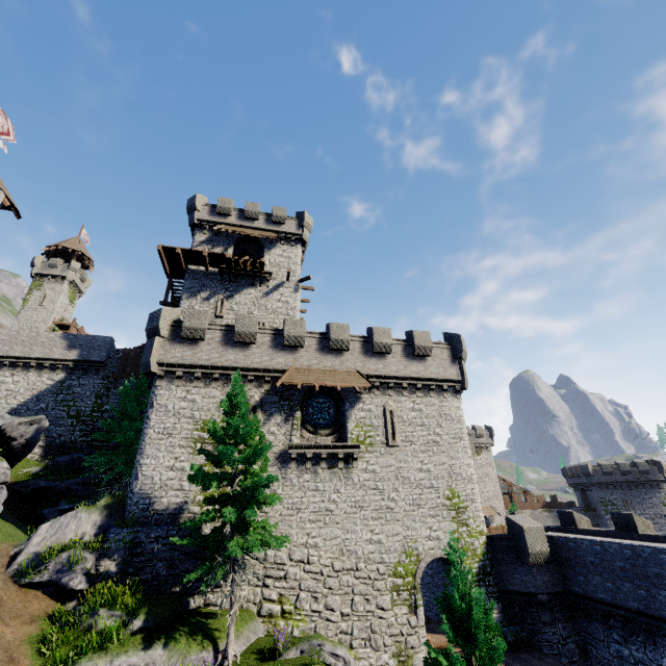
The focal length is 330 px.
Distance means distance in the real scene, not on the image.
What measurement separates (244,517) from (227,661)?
16.2 ft

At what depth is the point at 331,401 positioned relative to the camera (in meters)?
21.7

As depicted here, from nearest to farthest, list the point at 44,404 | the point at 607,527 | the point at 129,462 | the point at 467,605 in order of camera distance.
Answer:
the point at 467,605 → the point at 129,462 → the point at 44,404 → the point at 607,527

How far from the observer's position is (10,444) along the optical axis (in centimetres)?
1944

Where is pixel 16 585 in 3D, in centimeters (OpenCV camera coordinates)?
(-1244, 990, 1307)

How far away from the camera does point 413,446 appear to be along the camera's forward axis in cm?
2077

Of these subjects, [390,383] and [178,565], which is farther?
[390,383]

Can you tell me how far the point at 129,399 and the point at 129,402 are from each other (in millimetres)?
1154

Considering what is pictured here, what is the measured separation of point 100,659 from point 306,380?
525 inches

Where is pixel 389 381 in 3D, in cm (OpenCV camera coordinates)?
(374, 319, 2197)

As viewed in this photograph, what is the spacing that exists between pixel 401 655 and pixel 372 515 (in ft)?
19.2

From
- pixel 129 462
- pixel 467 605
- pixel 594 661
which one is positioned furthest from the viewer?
pixel 129 462

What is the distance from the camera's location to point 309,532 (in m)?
17.4

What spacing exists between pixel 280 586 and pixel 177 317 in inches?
610

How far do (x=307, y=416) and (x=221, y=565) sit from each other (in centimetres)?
949

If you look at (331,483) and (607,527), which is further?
(607,527)

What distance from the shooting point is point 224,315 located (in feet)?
89.9

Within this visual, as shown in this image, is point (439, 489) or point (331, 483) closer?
point (331, 483)

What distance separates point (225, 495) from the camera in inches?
570

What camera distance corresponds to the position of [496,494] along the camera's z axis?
54094 mm

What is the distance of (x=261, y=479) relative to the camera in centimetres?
1339

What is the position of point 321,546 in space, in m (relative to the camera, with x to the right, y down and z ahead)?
(-0.62, 11.08, 17.25)

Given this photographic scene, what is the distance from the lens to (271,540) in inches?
507
